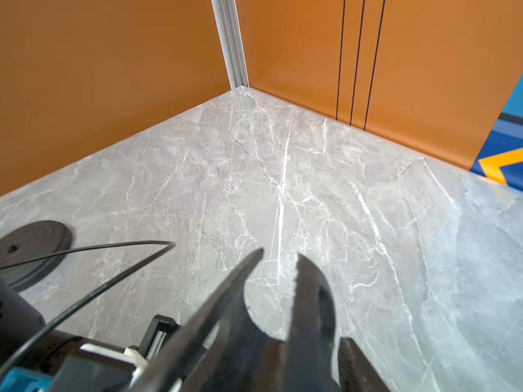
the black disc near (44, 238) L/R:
left
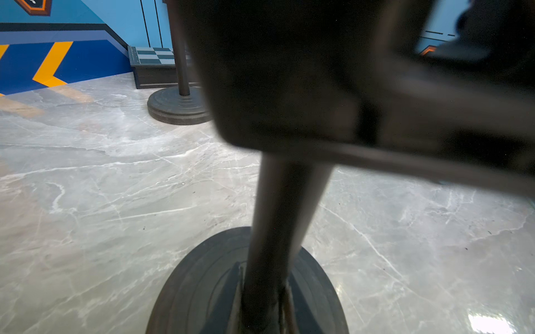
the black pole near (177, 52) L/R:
left
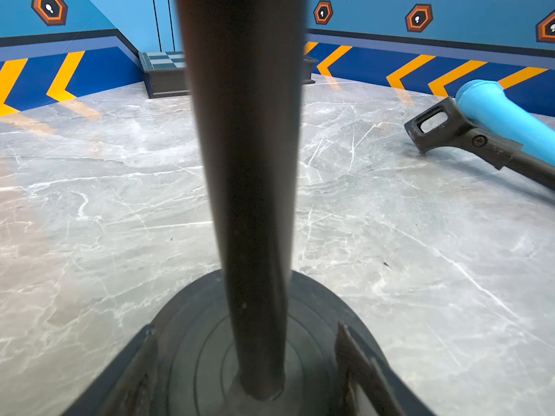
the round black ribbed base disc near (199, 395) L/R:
left
